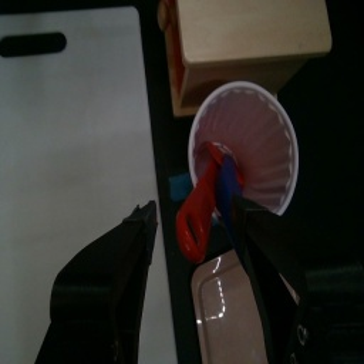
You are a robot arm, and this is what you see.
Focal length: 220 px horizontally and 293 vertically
> The point at (8, 245) farther than the point at (235, 30) by? Write numbers in words.
Thirty-six millimetres.
> The point at (84, 174) farther than the point at (248, 32) by? Write numbers in words.
Fifty-six millimetres.
> The point at (324, 68) farther than the point at (174, 144) by? Write numbers in words.
Forty-six millimetres.
> Work out how far the point at (23, 273) is from the camera's viewpoint. Write numbers in words.
Two hundred forty millimetres.
> Determine the distance from the point at (23, 273) to the point at (8, 245). Write numbers in words.
Twenty-eight millimetres.
